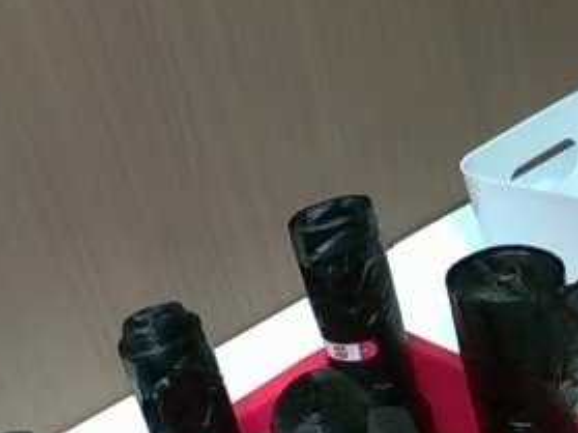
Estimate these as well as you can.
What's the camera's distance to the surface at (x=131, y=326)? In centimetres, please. 38.3
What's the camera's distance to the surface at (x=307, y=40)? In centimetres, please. 65.1
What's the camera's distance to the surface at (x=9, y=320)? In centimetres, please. 55.9
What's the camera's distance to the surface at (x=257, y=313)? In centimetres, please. 68.6
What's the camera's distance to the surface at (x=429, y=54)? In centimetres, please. 72.7
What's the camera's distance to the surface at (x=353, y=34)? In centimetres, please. 67.5
